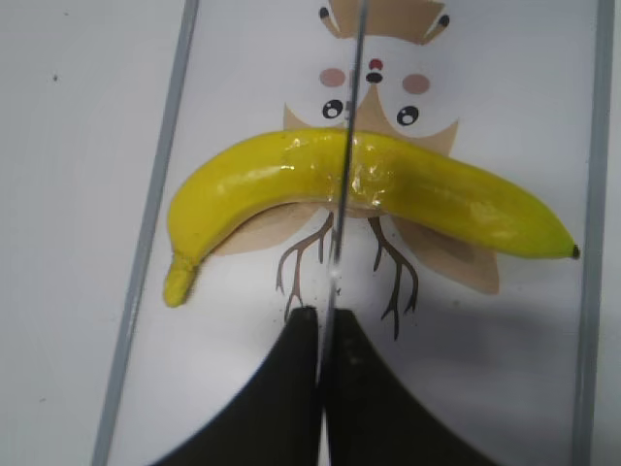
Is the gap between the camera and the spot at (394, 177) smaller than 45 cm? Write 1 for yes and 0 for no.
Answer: 1
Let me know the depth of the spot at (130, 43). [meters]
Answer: That's 0.254 m.
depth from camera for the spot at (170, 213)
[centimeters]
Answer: The depth is 20.8 cm.
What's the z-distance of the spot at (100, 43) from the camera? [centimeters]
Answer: Depth: 25.7 cm.
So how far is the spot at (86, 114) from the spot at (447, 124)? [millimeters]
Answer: It's about 186 mm.
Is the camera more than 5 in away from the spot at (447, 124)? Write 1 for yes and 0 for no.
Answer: 1
